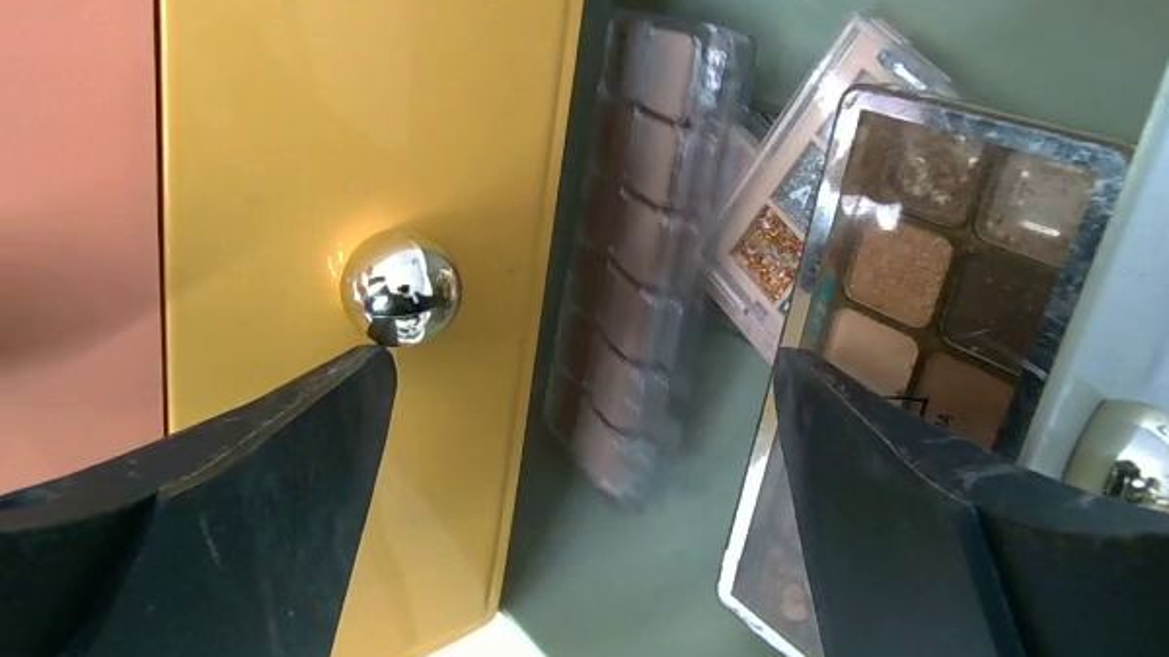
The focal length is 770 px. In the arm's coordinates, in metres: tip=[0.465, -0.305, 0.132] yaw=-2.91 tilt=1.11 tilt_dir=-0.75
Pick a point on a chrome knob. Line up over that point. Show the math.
Chrome knob: pixel (400, 283)
Spot straight below the gripper: (762, 338)
Gap right in the image ≈ -0.019 m
Gap up in the image ≈ 0.016 m
Image right, in the arm's axes = (cos(yaw), sin(yaw)) = (cos(-2.91), sin(-2.91)) = (-0.973, -0.230)
Image up, in the arm's axes = (-sin(yaw), cos(yaw)) = (0.230, -0.973)
Move = gap right · image right + gap up · image up = -0.019 · (-0.973, -0.230) + 0.016 · (0.230, -0.973) = (0.022, -0.011) m
New position = tip + move = (0.465, -0.305) + (0.022, -0.011) = (0.487, -0.316) m
Distance to move = √(0.022² + (-0.011)²) = 0.025 m
Lined up to begin with (within 0.02 m)? 0.025 ≥ 0.02, so no
